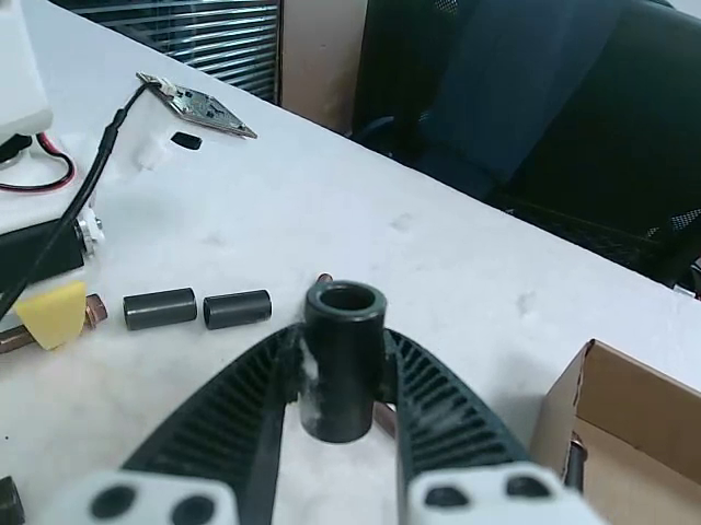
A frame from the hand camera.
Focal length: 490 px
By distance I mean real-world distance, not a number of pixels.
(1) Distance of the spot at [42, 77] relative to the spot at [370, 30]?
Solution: The distance of the spot at [370, 30] from the spot at [42, 77] is about 99.0 cm.
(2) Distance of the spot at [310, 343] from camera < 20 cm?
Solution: yes
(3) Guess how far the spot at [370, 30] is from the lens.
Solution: The spot at [370, 30] is at a depth of 127.0 cm.
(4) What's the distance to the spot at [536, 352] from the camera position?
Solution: The spot at [536, 352] is at a depth of 30.7 cm.
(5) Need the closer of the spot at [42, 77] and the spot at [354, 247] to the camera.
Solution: Comparing how far the spot at [42, 77] and the spot at [354, 247] are from the camera, the nearer is the spot at [354, 247].
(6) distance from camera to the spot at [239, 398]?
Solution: The distance between the camera and the spot at [239, 398] comes out to 10.2 cm.
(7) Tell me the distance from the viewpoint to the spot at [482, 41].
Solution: Relative to the camera, the spot at [482, 41] sits at a depth of 42.2 cm.
